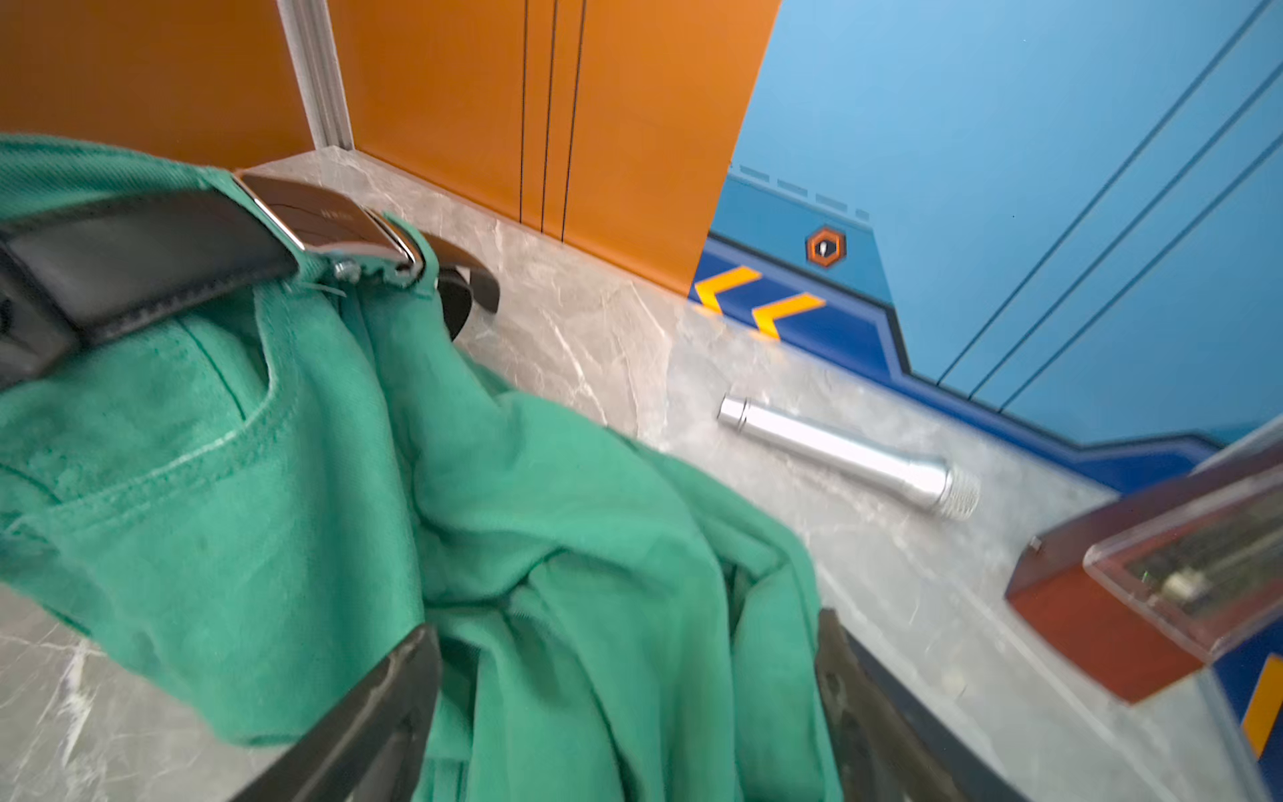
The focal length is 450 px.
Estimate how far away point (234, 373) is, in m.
0.153
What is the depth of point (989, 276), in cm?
46.8
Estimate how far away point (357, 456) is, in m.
0.184
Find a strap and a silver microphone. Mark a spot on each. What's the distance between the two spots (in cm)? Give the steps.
Strap: at (109, 265), depth ~ 13.3 cm
Silver microphone: at (924, 480), depth ~ 40.1 cm
Gap across the image ~ 43.3 cm
Depth gap = 40.1 - 13.3 = 26.8 cm
Distance = sqrt(gap across the image**2 + depth gap**2) = sqrt(43.3**2 + 26.8**2) = 50.9 cm
